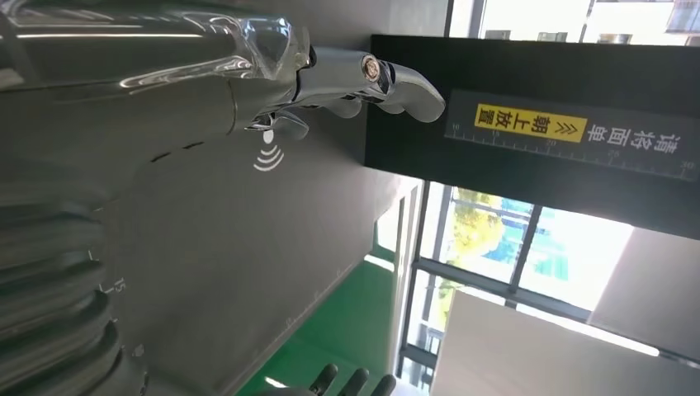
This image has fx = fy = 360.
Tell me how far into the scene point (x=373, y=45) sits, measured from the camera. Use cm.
39.6

